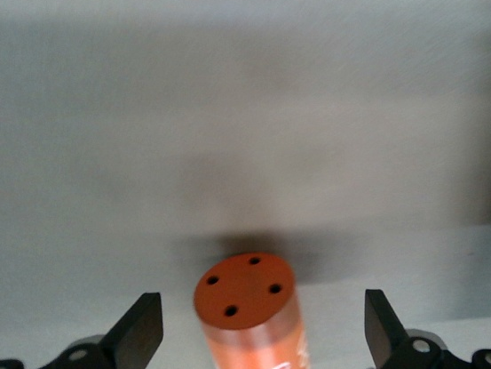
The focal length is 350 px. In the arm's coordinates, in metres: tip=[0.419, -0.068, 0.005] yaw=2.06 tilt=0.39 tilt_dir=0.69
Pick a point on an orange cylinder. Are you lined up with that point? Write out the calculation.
Orange cylinder: at (245, 300)
Where the gripper would land: (265, 298)
Gap right in the picture ≈ -0.008 m
Gap up in the picture ≈ 0.013 m
Picture right, in the arm's axes = (cos(yaw), sin(yaw)) = (cos(2.06), sin(2.06)) = (-0.470, 0.883)
Picture up, in the arm's axes = (-sin(yaw), cos(yaw)) = (-0.883, -0.470)
Move = gap right × picture right + gap up × picture up = -0.008 × (-0.470, 0.883) + 0.013 × (-0.883, -0.470) = (-0.008, -0.013) m
Goal = tip + move = (0.419, -0.068) + (-0.008, -0.013) = (0.411, -0.081) m
Length of the move = √((-0.008)² + (-0.013)²) = 0.015 m
Lined up (within 0.02 m)? 0.015 < 0.02, so yes
